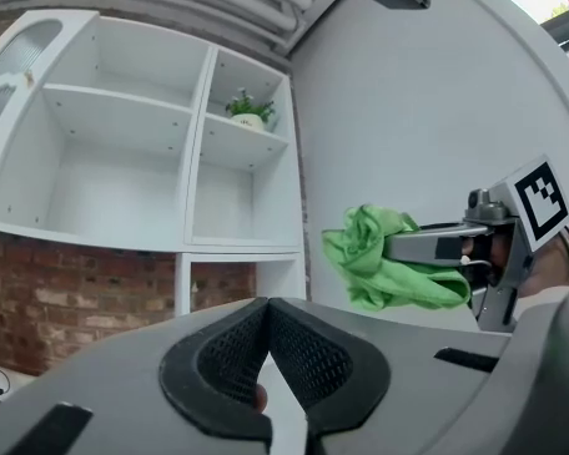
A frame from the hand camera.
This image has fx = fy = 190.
i need the depth for the spot at pixel (346, 60)
(Unit: cm) Digits only. Answer: 75.1
does the camera sit more than 100cm from the spot at pixel (268, 148) Answer: Nope
Which one is more in the foreground, the spot at pixel (419, 107) or the spot at pixel (97, 131)? Answer: spot at pixel (97, 131)
Would you say the spot at pixel (346, 69) sits under 40cm away from the camera? Answer: Nope
Range to the spot at pixel (288, 340)? (Unit: cm) Digits only. Answer: 9.2
Next, the distance between the spot at pixel (338, 319) and the spot at pixel (97, 131). (Unit: cm) Digits only. Answer: 65.6
